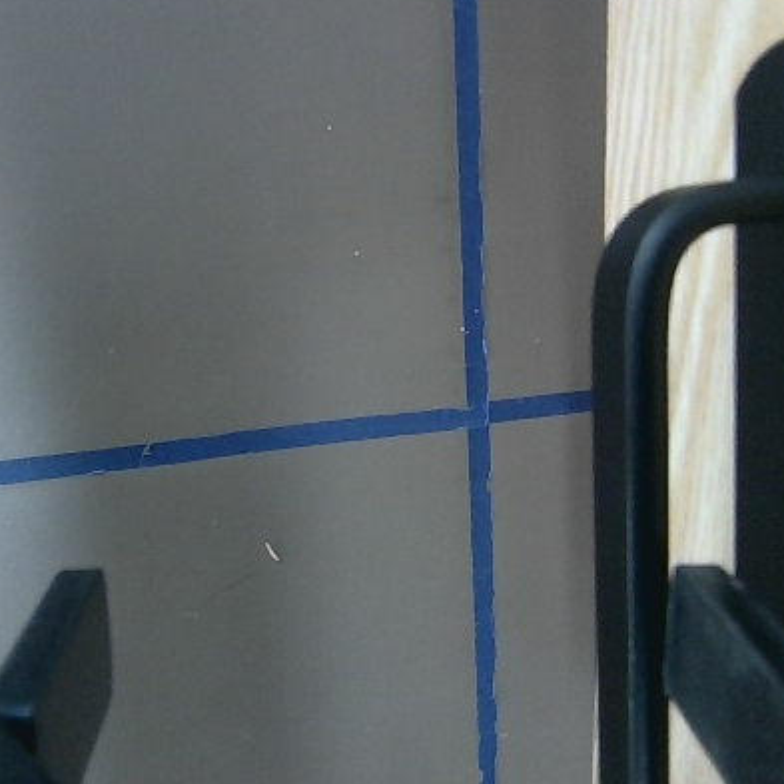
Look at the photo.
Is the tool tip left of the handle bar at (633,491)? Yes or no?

Yes

